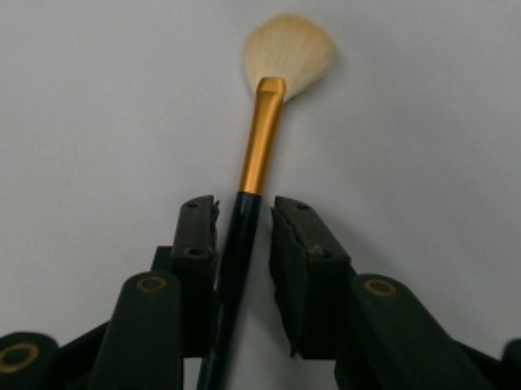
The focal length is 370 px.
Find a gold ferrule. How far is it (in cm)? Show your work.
Pixel: (274, 87)
Edge pixels: (253, 191), (273, 78)
Span in the image = √((273 - 253)² + (191 - 78)²) = 115 px
Actual span ≈ 3.4 cm
Distance = focal length × actual span / span in the image = 370 × 3.4 / 115 = 10.9 cm
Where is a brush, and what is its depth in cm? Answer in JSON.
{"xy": [291, 51], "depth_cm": 10.8}
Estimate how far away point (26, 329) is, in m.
0.118
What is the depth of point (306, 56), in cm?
10.7
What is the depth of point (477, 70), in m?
0.105
